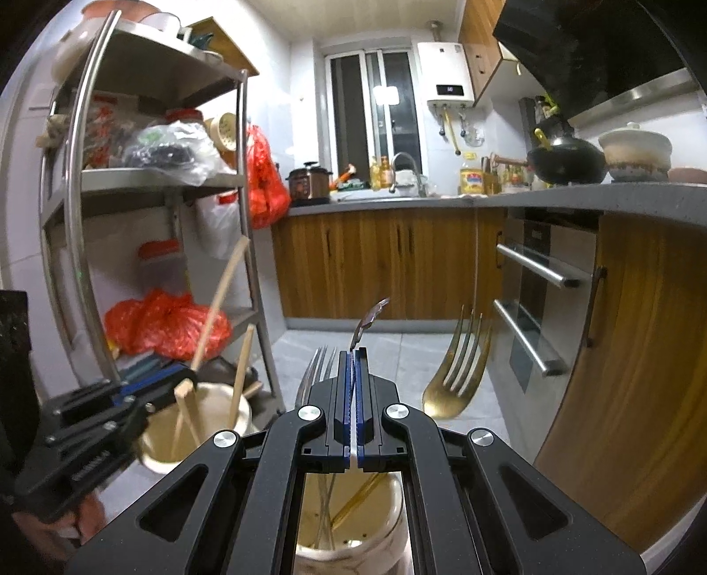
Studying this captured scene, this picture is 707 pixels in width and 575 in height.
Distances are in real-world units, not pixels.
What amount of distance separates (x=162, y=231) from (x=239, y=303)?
1.887ft

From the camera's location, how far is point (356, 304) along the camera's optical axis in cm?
162.0

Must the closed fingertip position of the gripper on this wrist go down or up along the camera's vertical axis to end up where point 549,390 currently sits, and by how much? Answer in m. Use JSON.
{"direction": "down", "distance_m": 0.201}

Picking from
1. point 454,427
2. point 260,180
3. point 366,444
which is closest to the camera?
point 366,444

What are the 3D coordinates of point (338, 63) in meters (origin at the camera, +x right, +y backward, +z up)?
(-0.141, -1.746, 1.998)

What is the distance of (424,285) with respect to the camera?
149.7 centimetres

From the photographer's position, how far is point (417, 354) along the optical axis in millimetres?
1379

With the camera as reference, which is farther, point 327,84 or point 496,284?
point 327,84

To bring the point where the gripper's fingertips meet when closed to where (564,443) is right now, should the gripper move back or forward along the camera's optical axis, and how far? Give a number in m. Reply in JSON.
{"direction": "forward", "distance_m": 0.251}

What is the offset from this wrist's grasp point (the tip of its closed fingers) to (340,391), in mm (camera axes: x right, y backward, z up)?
(-6, 37, 2)

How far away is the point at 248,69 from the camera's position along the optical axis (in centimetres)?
70.4

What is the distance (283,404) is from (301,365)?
0.41 m

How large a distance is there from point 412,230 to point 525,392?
101.3 cm

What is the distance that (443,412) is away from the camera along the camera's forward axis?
0.13 metres

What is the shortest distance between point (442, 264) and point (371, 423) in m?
1.46

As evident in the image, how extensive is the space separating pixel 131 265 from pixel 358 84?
2.14m

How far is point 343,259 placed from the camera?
1553mm

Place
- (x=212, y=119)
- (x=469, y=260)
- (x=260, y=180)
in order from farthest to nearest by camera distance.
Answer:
(x=469, y=260) > (x=260, y=180) > (x=212, y=119)

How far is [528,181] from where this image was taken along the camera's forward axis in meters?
1.31

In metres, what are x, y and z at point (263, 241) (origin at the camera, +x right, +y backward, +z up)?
(-0.540, -1.540, 0.303)

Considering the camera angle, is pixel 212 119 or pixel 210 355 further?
pixel 212 119

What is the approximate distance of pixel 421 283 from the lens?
4.915 ft

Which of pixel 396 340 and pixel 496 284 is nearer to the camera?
pixel 496 284

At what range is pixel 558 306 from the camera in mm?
498

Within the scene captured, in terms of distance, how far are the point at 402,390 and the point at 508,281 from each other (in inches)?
24.83

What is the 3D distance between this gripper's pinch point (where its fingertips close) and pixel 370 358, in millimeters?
1306

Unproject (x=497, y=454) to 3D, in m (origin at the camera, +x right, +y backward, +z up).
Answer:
(0.038, -0.056, -0.043)
